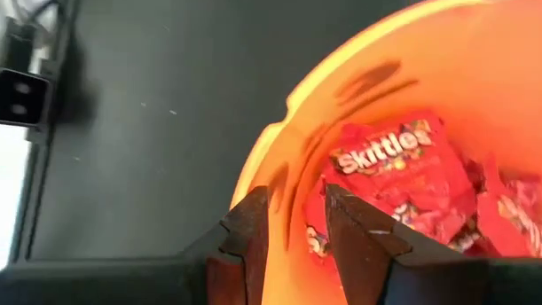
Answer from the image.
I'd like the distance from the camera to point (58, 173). 264 millimeters
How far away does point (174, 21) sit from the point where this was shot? 245 millimeters
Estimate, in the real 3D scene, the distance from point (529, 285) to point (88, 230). 302 millimeters
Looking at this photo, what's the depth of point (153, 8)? 249 millimeters
